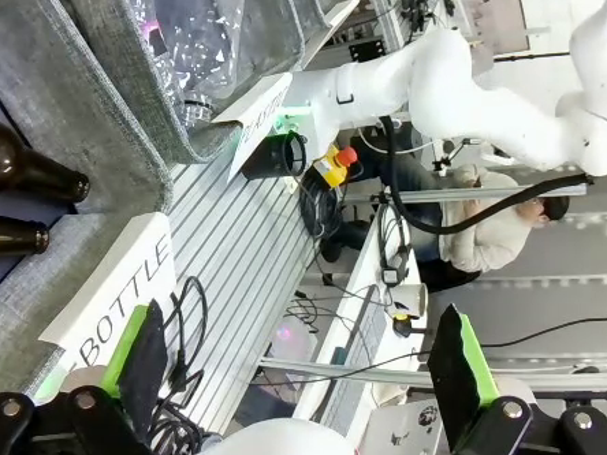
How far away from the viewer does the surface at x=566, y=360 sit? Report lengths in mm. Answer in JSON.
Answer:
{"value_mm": 2626}
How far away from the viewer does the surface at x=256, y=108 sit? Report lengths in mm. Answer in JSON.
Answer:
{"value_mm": 538}
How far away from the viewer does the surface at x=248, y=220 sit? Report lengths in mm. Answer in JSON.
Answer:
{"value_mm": 925}
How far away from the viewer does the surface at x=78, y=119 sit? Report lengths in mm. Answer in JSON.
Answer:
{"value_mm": 361}
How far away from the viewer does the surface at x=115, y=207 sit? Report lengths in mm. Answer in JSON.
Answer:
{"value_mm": 408}
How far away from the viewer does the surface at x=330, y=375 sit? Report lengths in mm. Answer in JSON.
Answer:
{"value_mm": 876}
